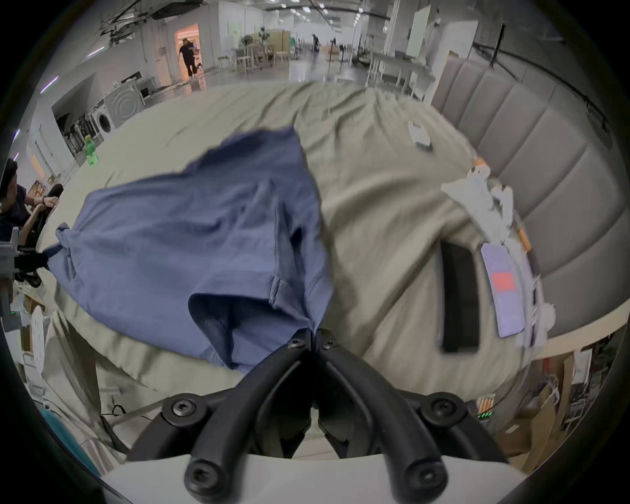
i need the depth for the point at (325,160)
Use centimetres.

26.1

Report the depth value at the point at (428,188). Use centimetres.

25.1

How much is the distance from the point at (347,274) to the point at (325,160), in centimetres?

18.0

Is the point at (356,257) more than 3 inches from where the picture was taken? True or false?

true

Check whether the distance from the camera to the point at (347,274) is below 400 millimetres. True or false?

true

